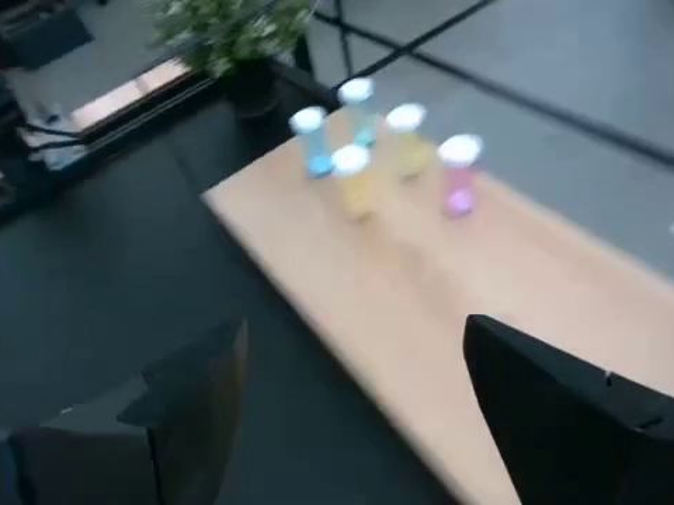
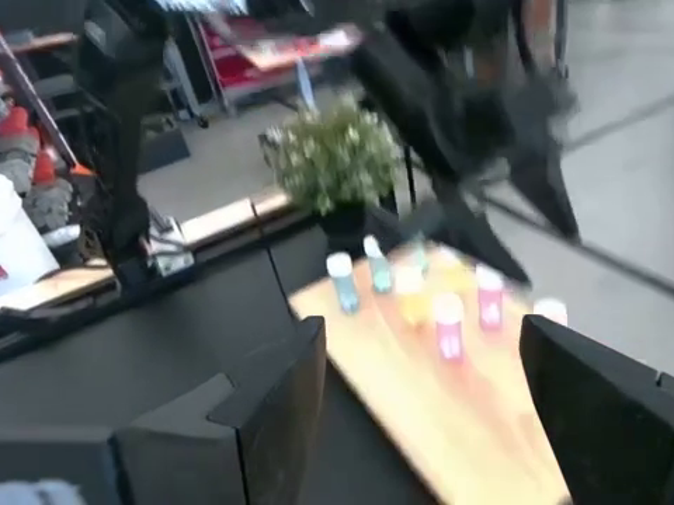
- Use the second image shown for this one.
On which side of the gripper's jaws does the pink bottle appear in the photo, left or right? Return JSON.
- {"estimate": "right"}
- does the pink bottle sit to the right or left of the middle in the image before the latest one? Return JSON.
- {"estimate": "right"}
